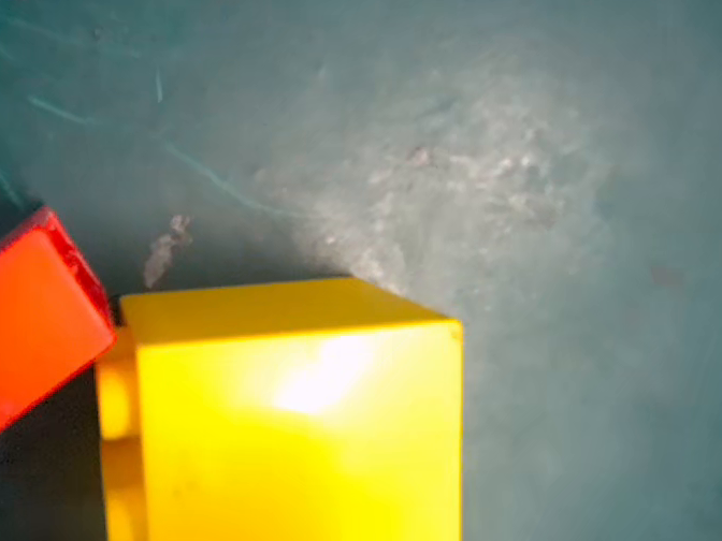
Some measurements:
Tell me how far it is between pixel (58, 334) and pixel (413, 269). Give it in centimetres. Roughly is fine. 6
Estimate the distance between the camera and pixel (475, 243). Give it in centimetres. Roughly is fine. 13
Depth estimate for pixel (413, 269), please. Give it in centimetres. Roughly is fine. 12
What's the distance to pixel (39, 459) from the camera position in centimetres? Roughly is fine. 11
